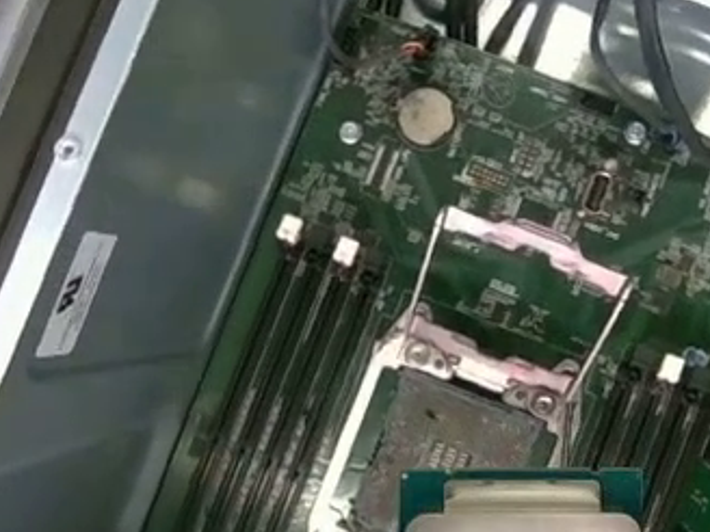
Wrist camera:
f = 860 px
I want to know how far the spot at x=659, y=377 is from the camera.
=> roughly 272 mm
Length of the straight line joining the spot at x=117, y=509 and the spot at x=524, y=31?
=> roughly 221 mm
Length of the straight line joining the spot at x=659, y=377 and the spot at x=453, y=130?
=> roughly 111 mm
Which is closer to the camera if you compare the spot at x=174, y=120 and the spot at x=247, y=128?
=> the spot at x=174, y=120
Depth estimate for the spot at x=524, y=31, please.
=> roughly 315 mm
How far back from the lens is the spot at x=453, y=130?
=> roughly 303 mm
Estimate the distance that separates the spot at x=247, y=128 and the spot at x=174, y=120.
=> roughly 53 mm
